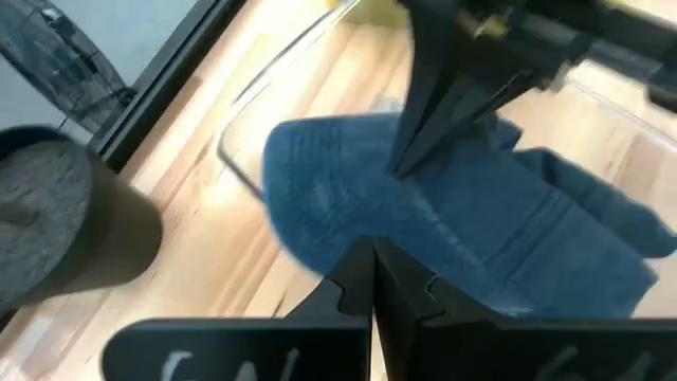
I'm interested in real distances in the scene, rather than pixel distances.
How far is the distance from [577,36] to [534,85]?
2.1 centimetres

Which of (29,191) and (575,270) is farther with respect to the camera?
(29,191)

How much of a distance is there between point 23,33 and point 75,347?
119.8 cm

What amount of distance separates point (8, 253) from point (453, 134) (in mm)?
282

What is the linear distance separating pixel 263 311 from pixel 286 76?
0.221m

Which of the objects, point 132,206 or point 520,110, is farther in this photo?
point 520,110

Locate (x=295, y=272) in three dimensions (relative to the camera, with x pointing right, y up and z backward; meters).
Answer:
(-0.037, -0.064, -0.278)

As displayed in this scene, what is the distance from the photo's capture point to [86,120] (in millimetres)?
1292

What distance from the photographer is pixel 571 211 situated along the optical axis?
14.6cm

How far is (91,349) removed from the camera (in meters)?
0.278

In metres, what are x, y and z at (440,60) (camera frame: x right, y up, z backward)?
(0.045, 0.061, -0.155)

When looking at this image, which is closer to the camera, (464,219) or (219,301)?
(464,219)

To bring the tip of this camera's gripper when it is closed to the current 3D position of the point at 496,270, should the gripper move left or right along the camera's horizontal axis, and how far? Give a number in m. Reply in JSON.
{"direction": "right", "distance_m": 0.056}

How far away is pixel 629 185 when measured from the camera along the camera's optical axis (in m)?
0.264

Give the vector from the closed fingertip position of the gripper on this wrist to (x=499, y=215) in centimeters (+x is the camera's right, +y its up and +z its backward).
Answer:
(6.0, 1.0, -4.1)

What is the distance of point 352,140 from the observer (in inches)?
6.90

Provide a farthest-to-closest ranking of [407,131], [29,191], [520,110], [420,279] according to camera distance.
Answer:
1. [520,110]
2. [29,191]
3. [407,131]
4. [420,279]

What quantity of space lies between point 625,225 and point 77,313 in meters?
0.387

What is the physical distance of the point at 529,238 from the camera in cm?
14.5

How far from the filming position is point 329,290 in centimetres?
6.9

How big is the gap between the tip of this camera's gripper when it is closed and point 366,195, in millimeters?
60

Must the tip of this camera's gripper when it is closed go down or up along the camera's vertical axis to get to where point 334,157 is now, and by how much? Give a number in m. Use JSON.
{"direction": "up", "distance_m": 0.038}

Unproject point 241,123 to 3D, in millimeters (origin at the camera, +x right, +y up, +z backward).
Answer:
(-96, 68, -330)

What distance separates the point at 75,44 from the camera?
1031 millimetres

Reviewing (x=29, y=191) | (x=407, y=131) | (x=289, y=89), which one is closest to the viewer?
(x=407, y=131)

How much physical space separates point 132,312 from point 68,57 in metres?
1.161

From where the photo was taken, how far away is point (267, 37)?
0.358m
